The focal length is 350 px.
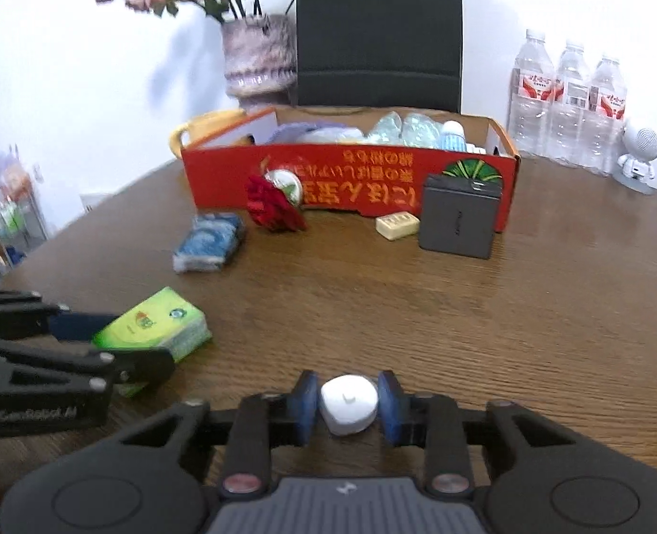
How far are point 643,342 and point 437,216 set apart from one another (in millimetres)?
180

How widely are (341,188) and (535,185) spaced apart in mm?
269

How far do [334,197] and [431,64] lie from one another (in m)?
0.28

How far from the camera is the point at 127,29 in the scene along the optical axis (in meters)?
0.66

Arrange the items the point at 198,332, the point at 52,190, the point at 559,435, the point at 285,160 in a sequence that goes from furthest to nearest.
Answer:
the point at 52,190 > the point at 285,160 > the point at 198,332 > the point at 559,435

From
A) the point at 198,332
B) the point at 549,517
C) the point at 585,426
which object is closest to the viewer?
the point at 549,517

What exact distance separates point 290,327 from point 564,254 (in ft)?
0.78

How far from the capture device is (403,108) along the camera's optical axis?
17.73 inches

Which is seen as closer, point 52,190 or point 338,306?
point 338,306

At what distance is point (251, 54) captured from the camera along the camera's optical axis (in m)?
0.50

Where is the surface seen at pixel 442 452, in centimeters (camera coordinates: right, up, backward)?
(2.3, -3.8, -6.3)

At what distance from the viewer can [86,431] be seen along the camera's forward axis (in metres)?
0.15

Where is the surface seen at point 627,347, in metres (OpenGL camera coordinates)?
(0.195, -0.048, -0.166)

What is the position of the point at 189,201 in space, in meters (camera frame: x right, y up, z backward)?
(-0.167, 0.080, -0.399)

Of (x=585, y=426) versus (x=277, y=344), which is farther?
(x=277, y=344)

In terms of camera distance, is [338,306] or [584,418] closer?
[584,418]

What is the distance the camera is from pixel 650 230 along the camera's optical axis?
298 mm

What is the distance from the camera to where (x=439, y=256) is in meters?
0.26

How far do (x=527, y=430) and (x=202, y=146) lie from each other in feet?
1.29

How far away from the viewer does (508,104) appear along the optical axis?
0.51 meters

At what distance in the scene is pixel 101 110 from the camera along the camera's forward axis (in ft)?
2.71

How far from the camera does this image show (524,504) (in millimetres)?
42

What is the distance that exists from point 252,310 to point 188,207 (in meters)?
0.22
